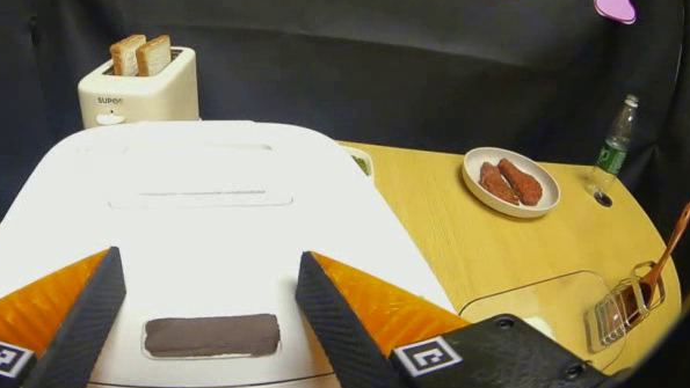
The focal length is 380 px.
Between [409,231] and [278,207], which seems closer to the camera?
[278,207]

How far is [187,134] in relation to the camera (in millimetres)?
253

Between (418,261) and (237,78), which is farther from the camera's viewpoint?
(237,78)

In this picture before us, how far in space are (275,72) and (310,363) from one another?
64.3cm

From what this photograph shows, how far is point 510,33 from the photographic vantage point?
675 mm

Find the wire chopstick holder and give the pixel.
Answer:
(617, 312)

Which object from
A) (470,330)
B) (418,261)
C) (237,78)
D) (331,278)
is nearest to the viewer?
(470,330)

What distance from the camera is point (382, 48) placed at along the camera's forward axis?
66.7 cm

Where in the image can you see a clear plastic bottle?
[615,134]

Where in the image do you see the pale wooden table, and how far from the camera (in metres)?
(466, 242), 0.497 metres

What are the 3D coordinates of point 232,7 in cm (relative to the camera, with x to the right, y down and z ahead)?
(-18.9, -38.3, 56.6)

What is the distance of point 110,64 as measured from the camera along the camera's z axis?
1.251 ft

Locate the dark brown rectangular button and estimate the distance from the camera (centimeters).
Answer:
(211, 335), 13.5 centimeters

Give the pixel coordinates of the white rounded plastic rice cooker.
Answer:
(200, 225)

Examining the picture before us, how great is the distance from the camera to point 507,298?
1.373 feet

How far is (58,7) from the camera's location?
1.520 ft

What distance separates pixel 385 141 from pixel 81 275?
73.0 cm

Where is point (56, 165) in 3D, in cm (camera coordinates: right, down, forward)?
(-18.8, -1.3, 18.9)

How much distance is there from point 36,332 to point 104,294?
40 millimetres

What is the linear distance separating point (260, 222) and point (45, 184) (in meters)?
0.14

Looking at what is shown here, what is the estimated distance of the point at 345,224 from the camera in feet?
0.70

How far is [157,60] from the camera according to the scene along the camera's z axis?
40.5 centimetres

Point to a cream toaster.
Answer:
(138, 88)
